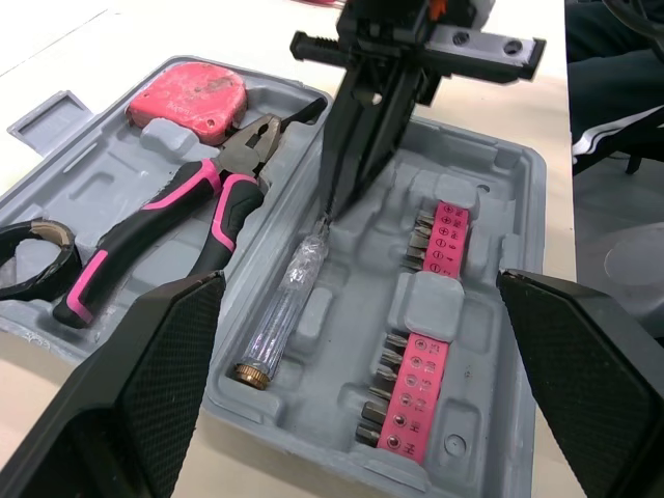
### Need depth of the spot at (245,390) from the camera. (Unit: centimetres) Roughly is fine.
15 centimetres

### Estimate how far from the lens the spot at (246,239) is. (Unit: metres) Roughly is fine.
0.19 metres

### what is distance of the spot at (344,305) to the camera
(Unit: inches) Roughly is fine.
7 inches

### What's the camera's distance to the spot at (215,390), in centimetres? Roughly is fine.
15 centimetres

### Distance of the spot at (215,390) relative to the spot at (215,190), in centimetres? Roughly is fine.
11 centimetres

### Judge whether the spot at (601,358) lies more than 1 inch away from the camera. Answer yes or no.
yes

